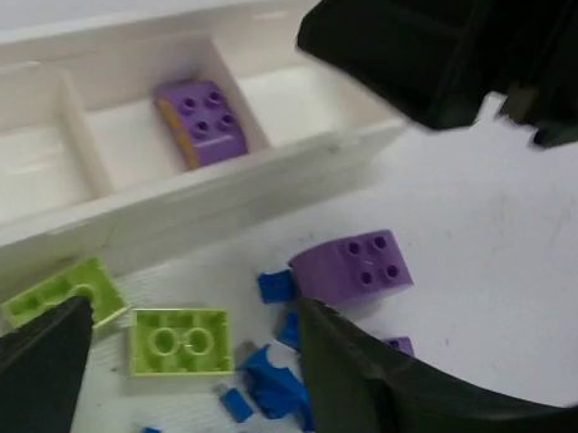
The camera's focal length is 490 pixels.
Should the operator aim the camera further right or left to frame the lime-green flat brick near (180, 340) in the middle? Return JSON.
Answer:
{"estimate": "left"}
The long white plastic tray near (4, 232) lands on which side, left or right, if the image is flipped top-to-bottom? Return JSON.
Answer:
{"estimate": "left"}
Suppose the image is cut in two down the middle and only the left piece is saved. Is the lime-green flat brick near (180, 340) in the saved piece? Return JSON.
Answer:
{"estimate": "yes"}
